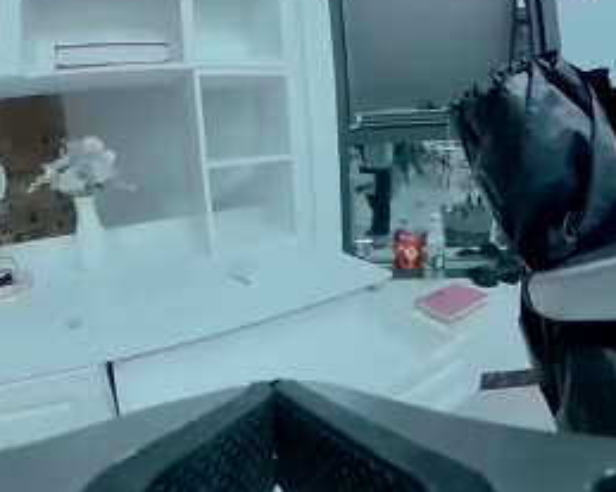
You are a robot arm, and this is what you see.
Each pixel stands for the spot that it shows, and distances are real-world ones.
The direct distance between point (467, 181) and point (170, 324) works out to 1.5 m.
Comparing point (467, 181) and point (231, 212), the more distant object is point (467, 181).
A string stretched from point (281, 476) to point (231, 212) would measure 1.1 m.
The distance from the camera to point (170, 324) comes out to 0.6 m.
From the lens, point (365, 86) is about 1.5 m away.
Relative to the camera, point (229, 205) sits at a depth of 1.2 m.
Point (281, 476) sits 0.1 m from the camera.
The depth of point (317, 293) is 0.7 m.
